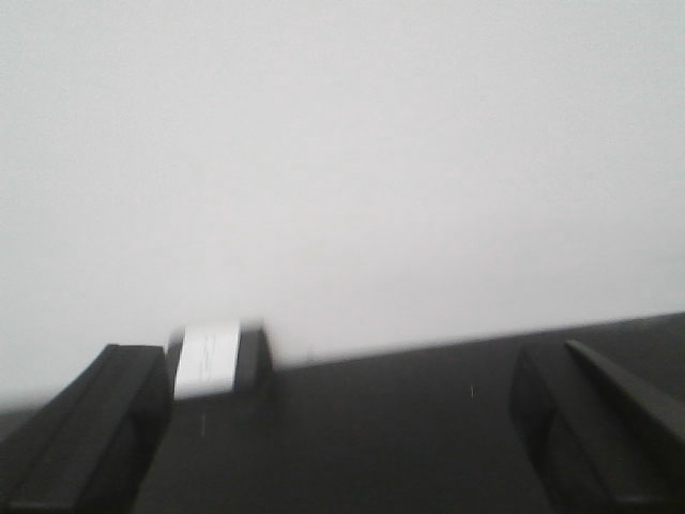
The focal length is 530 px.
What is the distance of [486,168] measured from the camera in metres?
0.69

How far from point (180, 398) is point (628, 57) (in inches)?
27.94

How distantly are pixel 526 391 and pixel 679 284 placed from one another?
0.72 metres

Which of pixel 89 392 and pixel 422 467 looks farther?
pixel 422 467

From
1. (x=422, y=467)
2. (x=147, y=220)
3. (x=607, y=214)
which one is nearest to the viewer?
(x=422, y=467)

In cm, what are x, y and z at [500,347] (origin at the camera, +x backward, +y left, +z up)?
(-71.2, -21.2, -14.4)

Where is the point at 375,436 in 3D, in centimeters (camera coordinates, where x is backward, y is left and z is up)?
(-58.3, -3.6, -21.6)

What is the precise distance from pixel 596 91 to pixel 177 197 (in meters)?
0.56

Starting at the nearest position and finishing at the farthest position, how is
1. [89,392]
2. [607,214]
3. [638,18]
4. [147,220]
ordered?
[89,392]
[638,18]
[607,214]
[147,220]

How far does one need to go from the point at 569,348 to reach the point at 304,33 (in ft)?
2.05

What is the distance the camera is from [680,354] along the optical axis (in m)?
0.61

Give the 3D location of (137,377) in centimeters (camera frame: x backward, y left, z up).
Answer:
(-10.3, 3.9, -2.7)

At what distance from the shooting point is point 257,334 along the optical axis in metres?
0.77

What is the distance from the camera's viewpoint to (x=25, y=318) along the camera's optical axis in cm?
81.3

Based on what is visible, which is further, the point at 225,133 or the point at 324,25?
the point at 225,133

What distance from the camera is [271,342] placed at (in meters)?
0.79

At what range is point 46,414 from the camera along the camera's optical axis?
3.51 inches

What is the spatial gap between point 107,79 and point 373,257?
42.3 cm

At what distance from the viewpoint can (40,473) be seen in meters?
0.07

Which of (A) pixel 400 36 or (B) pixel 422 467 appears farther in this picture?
(A) pixel 400 36

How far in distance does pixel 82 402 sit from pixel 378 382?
0.63m

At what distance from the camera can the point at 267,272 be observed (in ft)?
2.48

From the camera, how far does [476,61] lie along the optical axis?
64.9 centimetres
